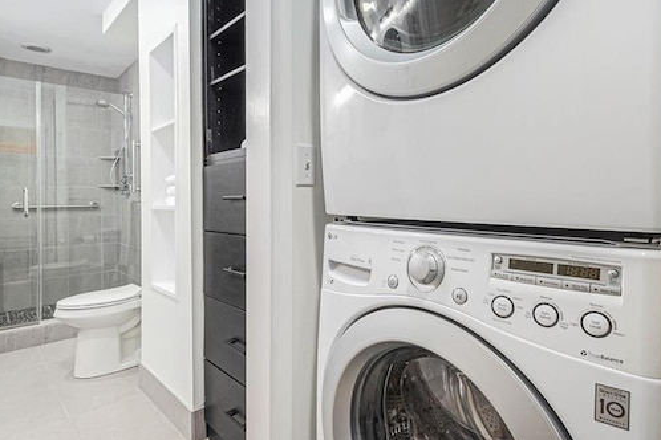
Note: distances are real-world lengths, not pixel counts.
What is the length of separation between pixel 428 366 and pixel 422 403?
0.09 meters

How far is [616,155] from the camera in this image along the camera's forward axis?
469mm

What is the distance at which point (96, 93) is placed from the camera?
134 inches

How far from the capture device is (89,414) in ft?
6.21

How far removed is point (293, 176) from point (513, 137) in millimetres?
500

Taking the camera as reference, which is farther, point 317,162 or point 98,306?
point 98,306

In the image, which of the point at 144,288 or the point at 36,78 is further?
the point at 36,78

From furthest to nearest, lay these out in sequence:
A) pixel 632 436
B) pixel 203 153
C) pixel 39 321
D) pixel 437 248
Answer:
pixel 39 321 > pixel 203 153 > pixel 437 248 > pixel 632 436

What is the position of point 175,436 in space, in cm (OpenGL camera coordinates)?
(-69, -96, -170)

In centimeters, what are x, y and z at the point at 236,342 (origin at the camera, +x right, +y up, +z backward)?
(-35, -47, -146)

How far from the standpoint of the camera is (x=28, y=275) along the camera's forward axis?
3.09 meters

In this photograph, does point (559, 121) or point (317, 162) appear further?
point (317, 162)

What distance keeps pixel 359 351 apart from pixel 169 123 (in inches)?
60.2

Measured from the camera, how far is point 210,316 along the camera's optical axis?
5.32 feet

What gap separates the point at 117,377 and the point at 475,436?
226cm

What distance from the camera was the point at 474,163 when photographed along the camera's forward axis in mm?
606

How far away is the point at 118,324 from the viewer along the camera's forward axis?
7.86ft

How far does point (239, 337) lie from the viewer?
4.74 ft

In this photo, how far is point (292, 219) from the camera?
3.01 ft

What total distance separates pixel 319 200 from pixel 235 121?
96 cm

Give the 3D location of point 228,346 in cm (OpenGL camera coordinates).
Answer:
(-39, -49, -148)

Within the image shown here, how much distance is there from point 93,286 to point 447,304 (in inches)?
144

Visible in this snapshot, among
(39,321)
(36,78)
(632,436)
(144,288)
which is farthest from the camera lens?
(36,78)
